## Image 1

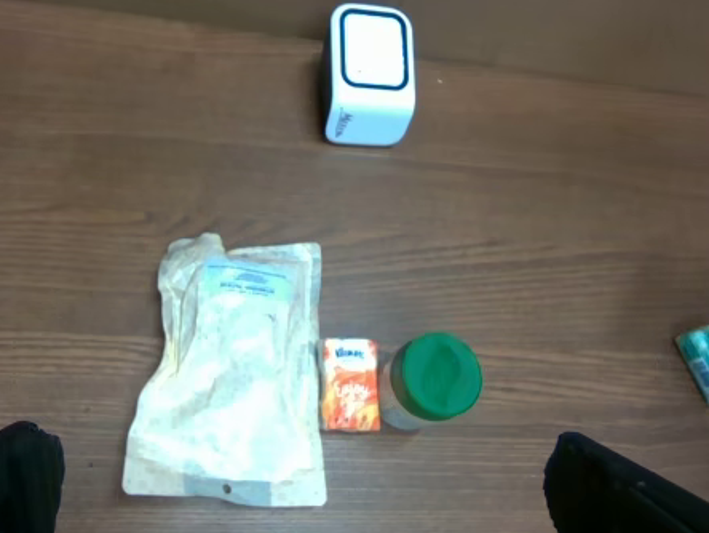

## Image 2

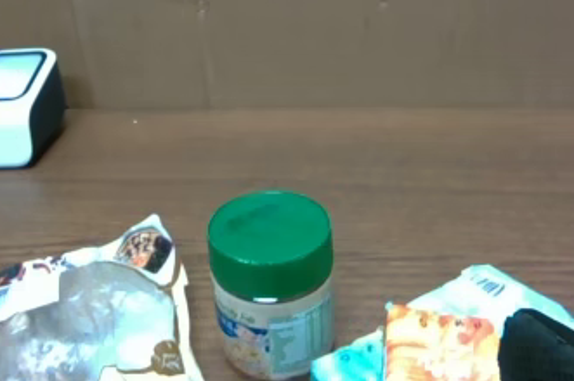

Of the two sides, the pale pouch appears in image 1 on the left.
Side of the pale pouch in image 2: left.
